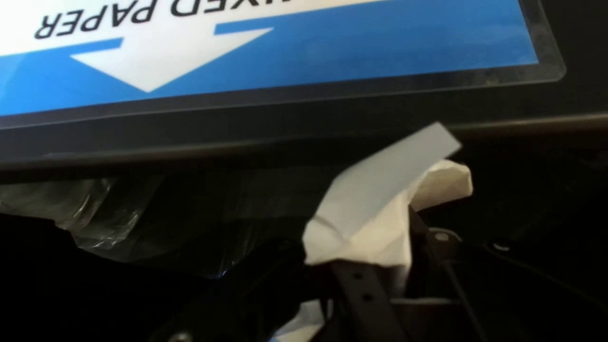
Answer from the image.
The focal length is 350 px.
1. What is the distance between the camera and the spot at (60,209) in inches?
Roughly 10.5 inches
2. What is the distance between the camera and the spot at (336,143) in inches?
Roughly 4.9 inches
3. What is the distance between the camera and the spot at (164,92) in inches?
Roughly 5.7 inches
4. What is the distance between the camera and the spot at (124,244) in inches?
Roughly 13.0 inches
